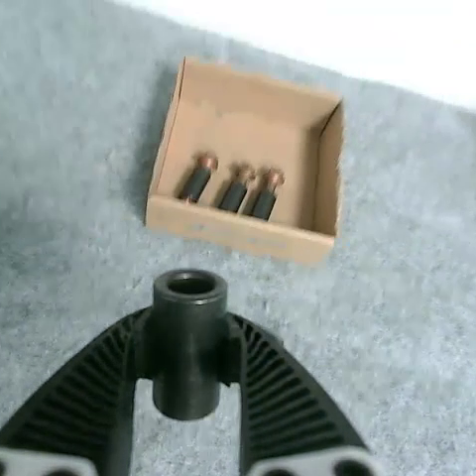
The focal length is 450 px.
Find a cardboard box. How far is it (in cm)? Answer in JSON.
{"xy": [319, 159], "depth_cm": 43.9}
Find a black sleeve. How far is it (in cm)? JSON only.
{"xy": [188, 342], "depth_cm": 10.6}
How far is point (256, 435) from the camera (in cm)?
8.2
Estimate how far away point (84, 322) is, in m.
0.344
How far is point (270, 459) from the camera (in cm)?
7.7
